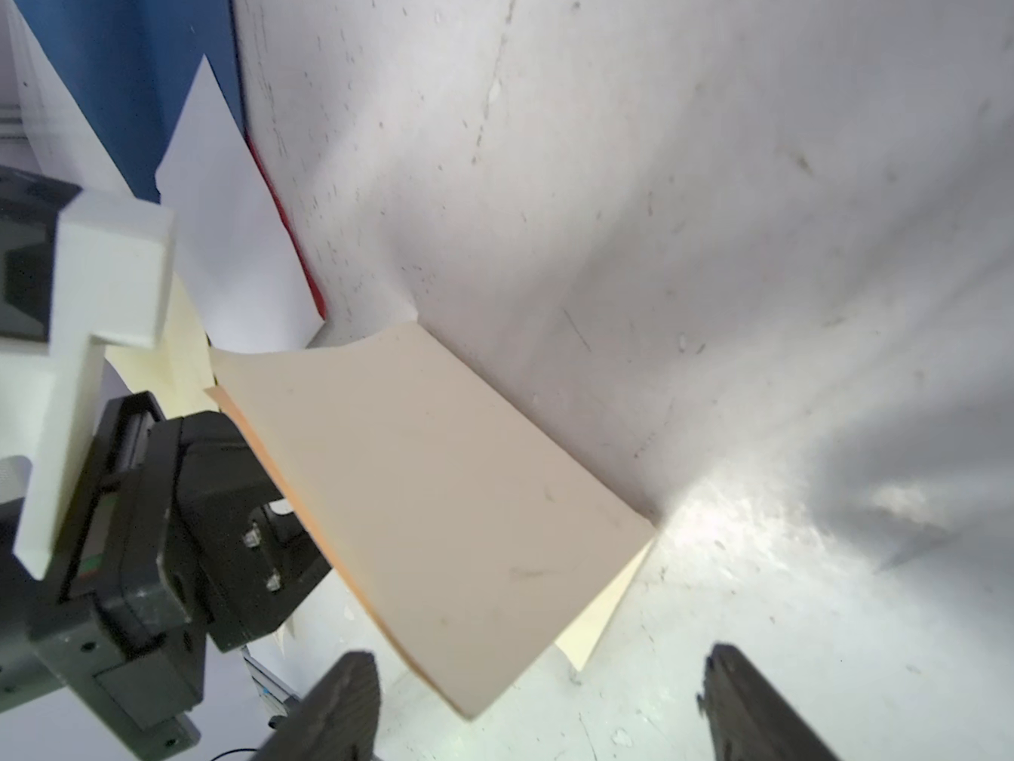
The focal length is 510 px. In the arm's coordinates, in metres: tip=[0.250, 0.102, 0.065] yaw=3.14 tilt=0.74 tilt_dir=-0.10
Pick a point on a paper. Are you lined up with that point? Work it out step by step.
Paper: pixel (268, 323)
Going straight down, the gripper lands at: (680, 530)
Gap right in the image ≈ -0.239 m
Gap up in the image ≈ 0.006 m
Image right, in the arm's axes = (cos(yaw), sin(yaw)) = (cos(3.14), sin(3.14)) = (-1.000, 0.002)
Image up, in the arm's axes = (-sin(yaw), cos(yaw)) = (-0.002, -1.000)
Move = gap right * image right + gap up * image up = -0.239 * (-1.000, 0.002) + 0.006 * (-0.002, -1.000) = (0.239, -0.006) m
Target = tip + move = (0.250, 0.102) + (0.239, -0.006) = (0.489, 0.096) m
Distance to move = sqrt(0.239^2 + (-0.006)^2) = 0.239 m
Lined up (within 0.02 m)? 0.239 >= 0.02, so no
